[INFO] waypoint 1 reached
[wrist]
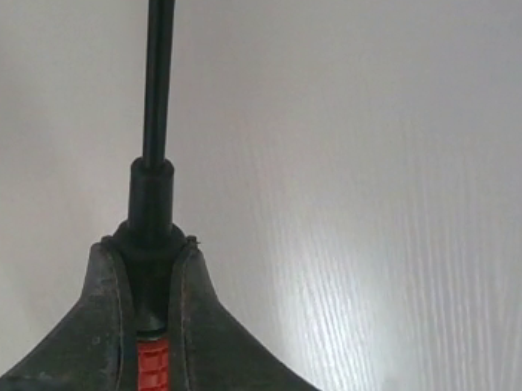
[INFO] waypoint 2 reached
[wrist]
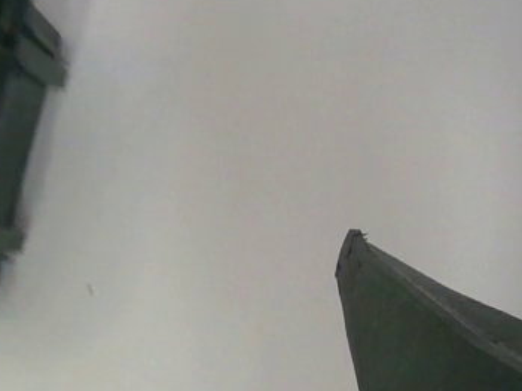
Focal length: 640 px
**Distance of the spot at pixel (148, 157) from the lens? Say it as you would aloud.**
Thirty-three centimetres

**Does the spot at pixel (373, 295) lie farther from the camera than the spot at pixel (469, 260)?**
No

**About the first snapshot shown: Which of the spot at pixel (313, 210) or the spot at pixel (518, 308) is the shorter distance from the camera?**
The spot at pixel (313, 210)

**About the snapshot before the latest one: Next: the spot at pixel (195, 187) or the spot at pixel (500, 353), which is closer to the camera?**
The spot at pixel (195, 187)

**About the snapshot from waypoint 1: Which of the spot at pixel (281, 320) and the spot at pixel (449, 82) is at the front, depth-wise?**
The spot at pixel (449, 82)

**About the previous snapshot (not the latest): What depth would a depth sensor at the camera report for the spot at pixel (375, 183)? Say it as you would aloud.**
Thirty-four centimetres

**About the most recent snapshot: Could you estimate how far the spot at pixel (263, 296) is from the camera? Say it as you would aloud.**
Thirty-three centimetres

